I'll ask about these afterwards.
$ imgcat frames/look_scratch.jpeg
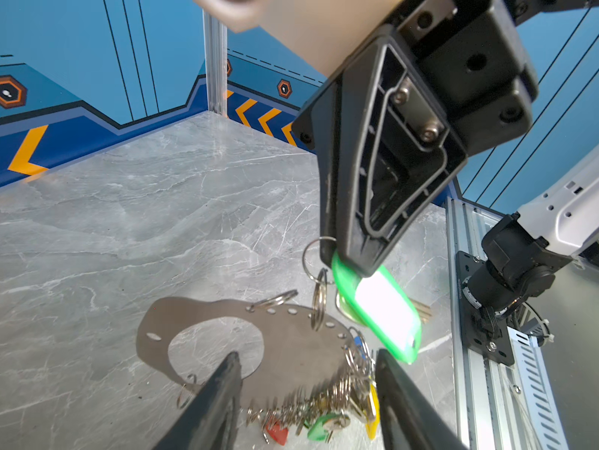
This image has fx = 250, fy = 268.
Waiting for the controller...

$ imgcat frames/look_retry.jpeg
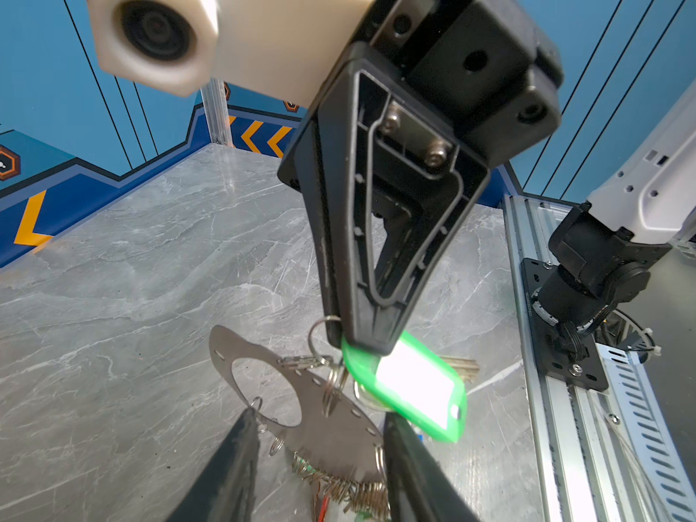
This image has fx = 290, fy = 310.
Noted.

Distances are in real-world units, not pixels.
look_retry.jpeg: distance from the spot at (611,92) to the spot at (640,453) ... 51 centimetres
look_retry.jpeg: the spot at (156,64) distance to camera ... 9 centimetres
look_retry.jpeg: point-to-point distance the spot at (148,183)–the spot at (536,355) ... 72 centimetres
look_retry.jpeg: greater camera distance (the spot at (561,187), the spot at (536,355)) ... The spot at (561,187)
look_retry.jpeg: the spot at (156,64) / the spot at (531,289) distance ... 51 centimetres
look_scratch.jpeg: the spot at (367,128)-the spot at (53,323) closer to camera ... The spot at (367,128)
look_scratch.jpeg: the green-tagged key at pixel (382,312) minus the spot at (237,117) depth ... -72 centimetres
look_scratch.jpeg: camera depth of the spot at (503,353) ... 35 centimetres
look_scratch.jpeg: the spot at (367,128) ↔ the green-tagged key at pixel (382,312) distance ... 6 centimetres
